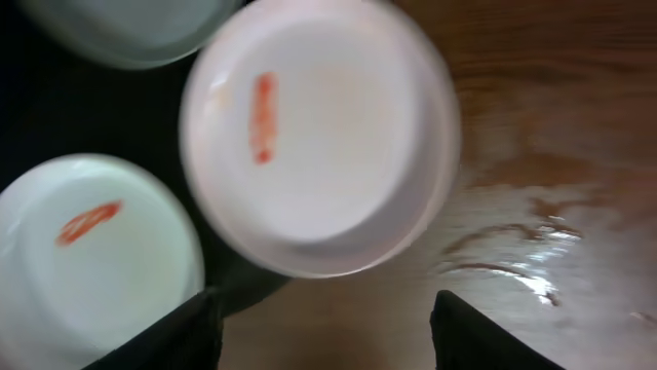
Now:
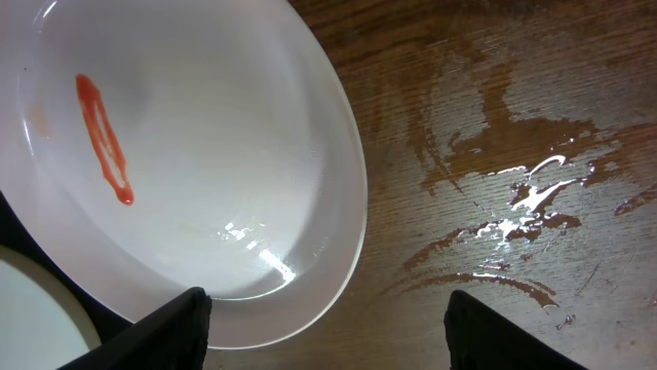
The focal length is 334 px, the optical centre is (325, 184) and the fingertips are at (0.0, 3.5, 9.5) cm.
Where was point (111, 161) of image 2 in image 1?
[260, 133]
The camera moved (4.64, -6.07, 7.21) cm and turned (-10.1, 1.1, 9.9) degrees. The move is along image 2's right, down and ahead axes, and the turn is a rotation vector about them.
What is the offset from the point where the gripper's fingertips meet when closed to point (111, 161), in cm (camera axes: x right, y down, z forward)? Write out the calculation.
In image 1: (260, 133)
Lens distortion: small
With the camera's turn undone = (260, 133) rotated by (10.1, -1.1, -9.9) degrees = (237, 84)
Shift in x = 237 - 111 = 126 px
Pixels from centre = 237 - 325 = -88 px
Depth = (focal length * move right - pixels from centre * move ahead) / shift = (334 * 4.64 - (-88) * 7.21) / 126 = (1549.76 - (-634.48)) / 126 = 2184.24 / 126 = 17.3 cm
Right of the camera = (x - centre x) * depth / focal length = (111 - 325) * 17.3 / 334 = -11.1 cm
Down from the camera = (y - centre y) * depth / focal length = (161 - 184) * 17.3 / 334 = -1.2 cm
Offset = (right, down, depth) - fingertips = (-11.1, -1.2, 17.3) - (0.0, 3.5, 9.5) = (-11.1, -4.7, 7.8) cm
Would closing now pinch that exact spot? no
